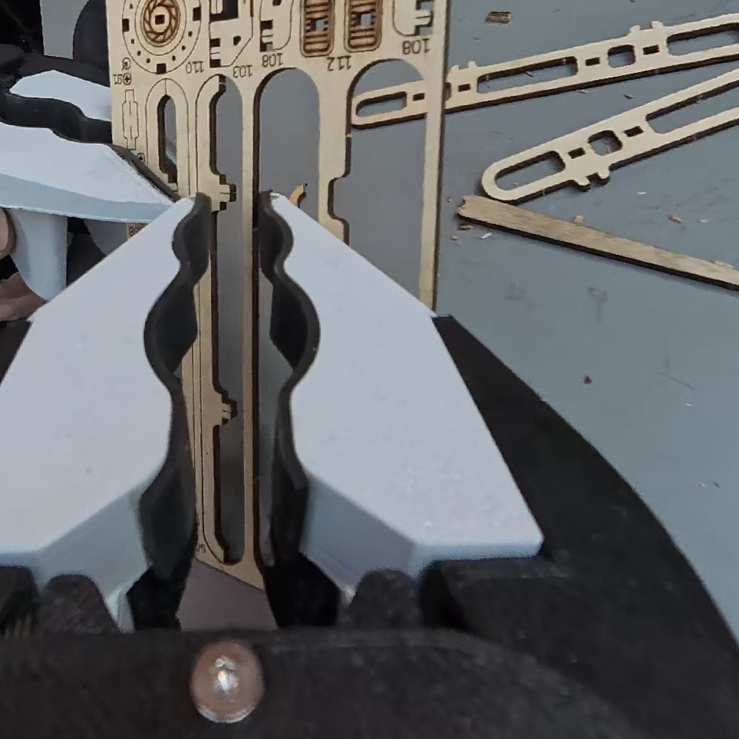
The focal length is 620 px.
Query: what's the real distance the surface at [277, 383] to the surface at [65, 198]
a. 189 millimeters
b. 88 millimeters
c. 41 millimeters
d. 19 millimeters
Result: b
Query: For this image, determine the depth of the surface at [227, 379].
a. 205 millimeters
b. 95 millimeters
Result: a
Query: The surface at [715, 410] is how far from the surface at [227, 379]?
a. 668 millimeters
b. 131 millimeters
c. 388 millimeters
d. 225 millimeters
Result: b
Query: At what distance from the camera does the surface at [21, 110] appear?
a. 85 millimeters
b. 347 millimeters
c. 171 millimeters
Result: c
Query: how far is the surface at [47, 501] from the surface at [21, 110] in real life
a. 778 millimeters
b. 1698 millimeters
c. 356 millimeters
d. 163 millimeters
Result: d
Query: Tell me: the surface at [715, 410] or the surface at [65, 198], which is nearer the camera?
a. the surface at [715, 410]
b. the surface at [65, 198]
Result: b
Query: Is it the case that the surface at [47, 501] lies farther from the camera than the surface at [476, 250]?
a. Yes
b. No
Result: b
Query: What's the camera's distance to the surface at [277, 383]?
a. 97 millimeters
b. 201 millimeters
c. 23 millimeters
d. 47 millimeters
Result: b
